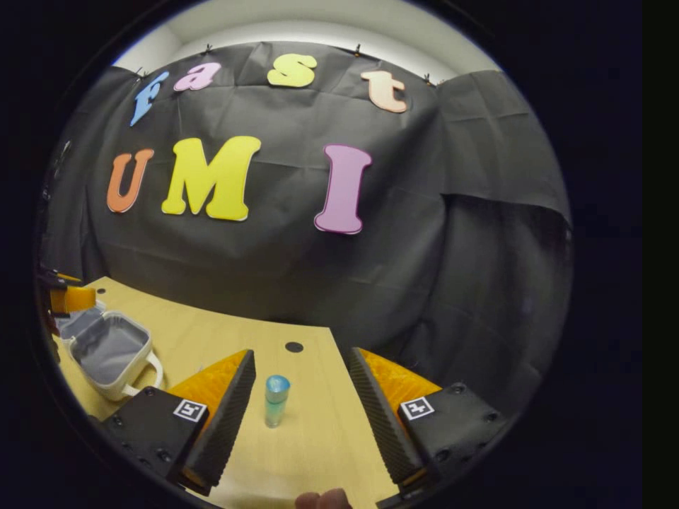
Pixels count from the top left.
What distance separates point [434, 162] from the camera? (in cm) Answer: 87.7 centimeters
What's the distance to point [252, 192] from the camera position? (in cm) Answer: 70.9 centimeters
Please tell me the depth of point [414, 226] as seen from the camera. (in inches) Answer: 34.7 inches
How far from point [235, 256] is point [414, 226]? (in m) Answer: 0.673 meters
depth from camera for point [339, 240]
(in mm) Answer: 800 millimeters
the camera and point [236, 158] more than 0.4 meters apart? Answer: Yes
